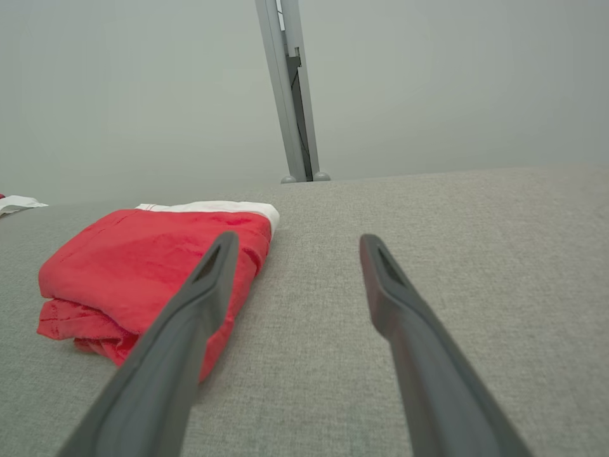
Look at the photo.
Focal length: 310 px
(1) What's the z-distance of point <388, 133> from the camera in centimetres? Digits only.
Solution: 64.0
(2) Less than 17 cm between the lens and point <414, 239>? (yes/no)
Solution: No
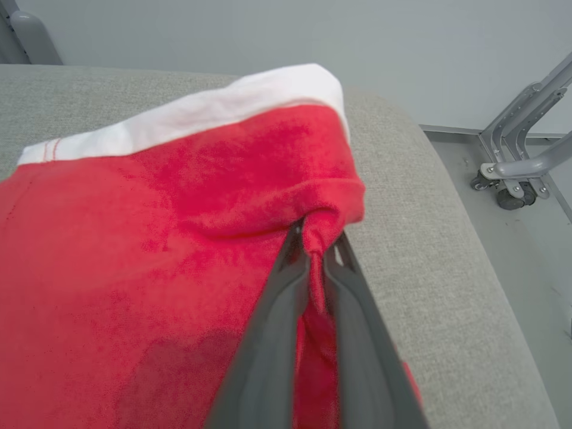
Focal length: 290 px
(3) What's the z-distance of point <404, 152> from the camera in centimetres? Digits only.
Solution: 22.2
(4) Less than 20 cm between the lens and point <9, 39>? (yes/no)
Solution: No
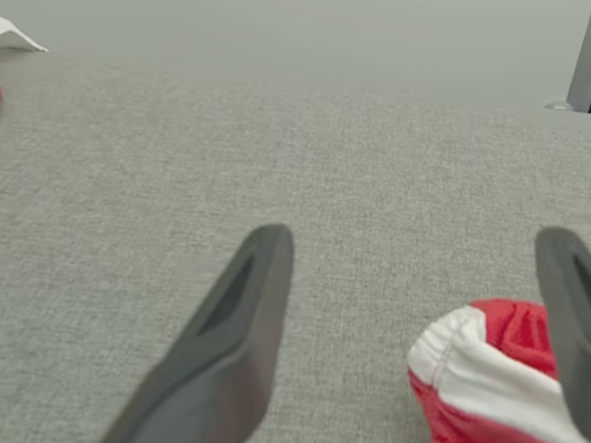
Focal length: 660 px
(5) What's the z-distance of point <32, 394> from the camera in centimetres? Digits only.
Solution: 20.8
(6) Less than 9 cm between the lens and point <95, 349>? (yes/no)
Solution: No
